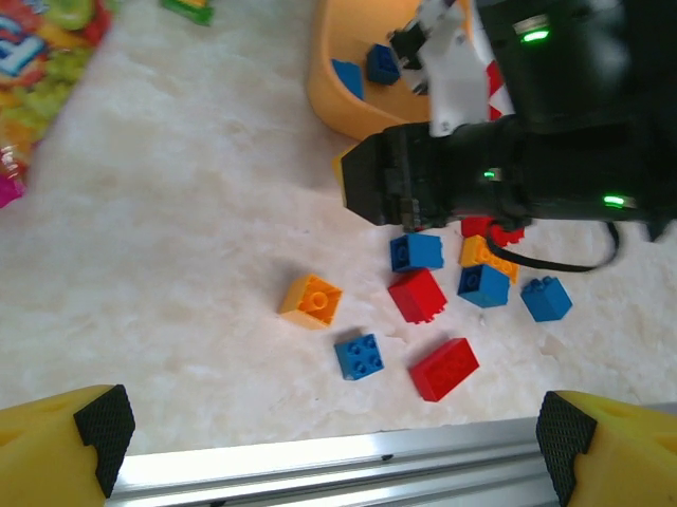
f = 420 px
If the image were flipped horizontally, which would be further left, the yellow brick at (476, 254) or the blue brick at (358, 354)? the yellow brick
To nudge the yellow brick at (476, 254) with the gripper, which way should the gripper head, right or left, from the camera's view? right
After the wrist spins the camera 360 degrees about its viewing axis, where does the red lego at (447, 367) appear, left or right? right
